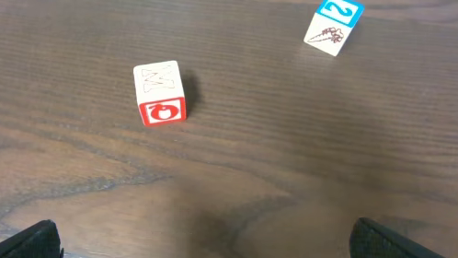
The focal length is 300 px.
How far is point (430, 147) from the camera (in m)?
0.204
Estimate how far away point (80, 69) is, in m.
0.235
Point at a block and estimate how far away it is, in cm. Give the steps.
Position in the image: (338, 13)
Opposite edges: (316, 13), (349, 32)
Span in the image = √((349 − 316)² + (32 − 13)²) = 38 px
True span ≈ 2.8 cm
Distance = focal length × true span / span in the image = 300 × 2.8 / 38 = 22.1 cm
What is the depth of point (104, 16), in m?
0.263
